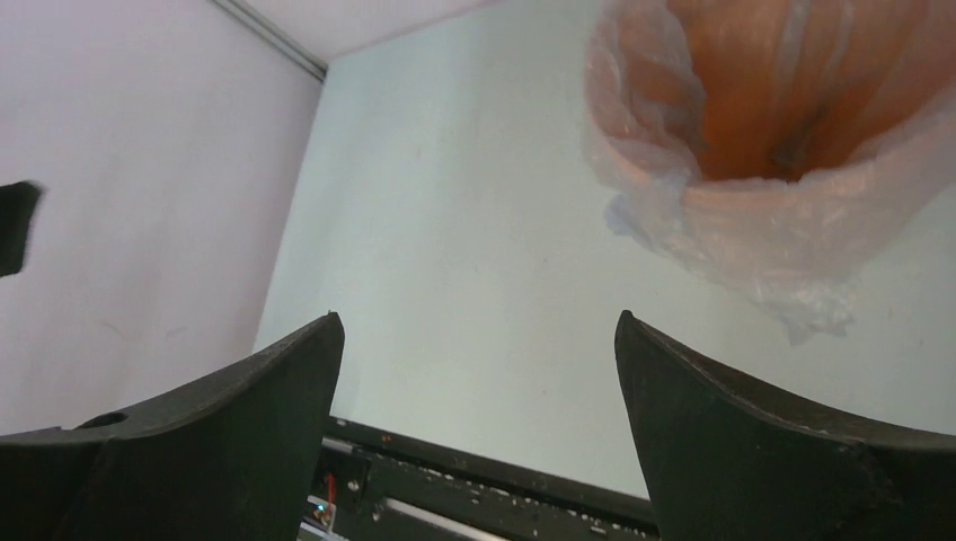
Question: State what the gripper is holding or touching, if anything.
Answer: The gripper isn't holding anything; its two dark fingers are open and empty.

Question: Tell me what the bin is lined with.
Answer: A translucent plastic bag

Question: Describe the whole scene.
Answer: Two dark gripper fingers reach in from the bottom of the view over a plain, pale surface. At the upper right is an orange container lined with a translucent plastic bag, and a whitish wall or panel is on the left. A dark strip with some hardware and a bit of wiring runs along the bottom.

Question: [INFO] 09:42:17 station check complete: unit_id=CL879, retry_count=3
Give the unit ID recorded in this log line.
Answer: CL879

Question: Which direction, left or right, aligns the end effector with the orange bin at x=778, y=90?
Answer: Right

